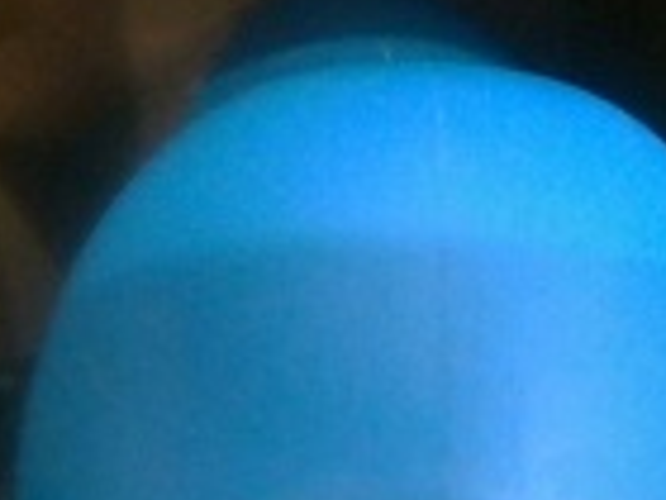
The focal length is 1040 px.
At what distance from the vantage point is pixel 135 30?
21.4cm

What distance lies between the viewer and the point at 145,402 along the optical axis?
0.072 meters

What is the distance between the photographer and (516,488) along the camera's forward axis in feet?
0.225

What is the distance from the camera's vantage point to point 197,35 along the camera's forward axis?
215 millimetres

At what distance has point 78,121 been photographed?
0.167 meters

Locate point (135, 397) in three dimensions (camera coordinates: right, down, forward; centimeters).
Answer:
(-1.4, 1.1, 7.3)

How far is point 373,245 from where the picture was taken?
0.232 ft

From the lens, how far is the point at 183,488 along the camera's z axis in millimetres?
71

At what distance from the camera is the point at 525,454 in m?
0.069

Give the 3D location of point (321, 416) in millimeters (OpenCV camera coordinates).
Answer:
(-1, 11, 69)

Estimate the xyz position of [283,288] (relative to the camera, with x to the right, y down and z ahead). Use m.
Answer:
(-0.004, 0.003, 0.070)

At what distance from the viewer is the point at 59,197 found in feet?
0.502
